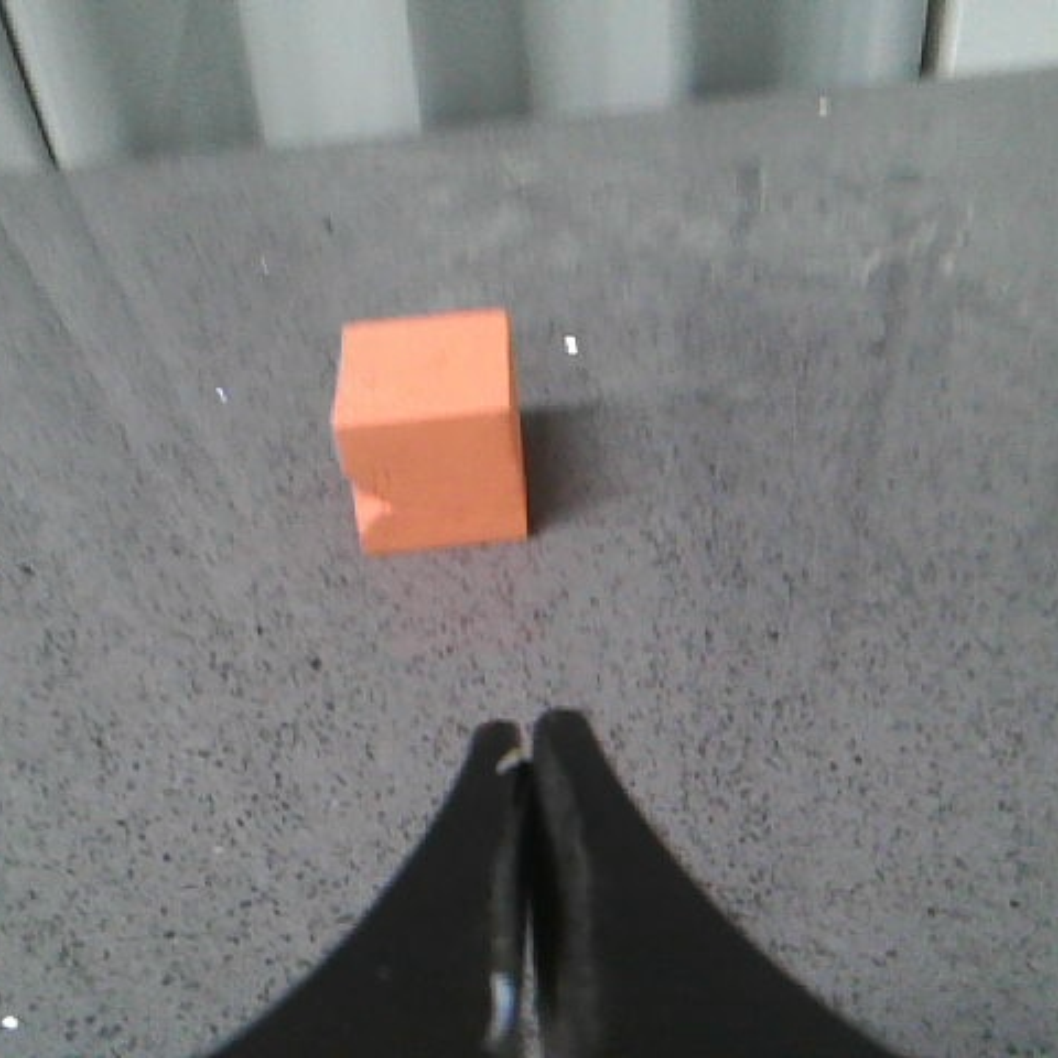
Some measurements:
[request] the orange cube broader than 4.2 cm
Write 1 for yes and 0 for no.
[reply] 1
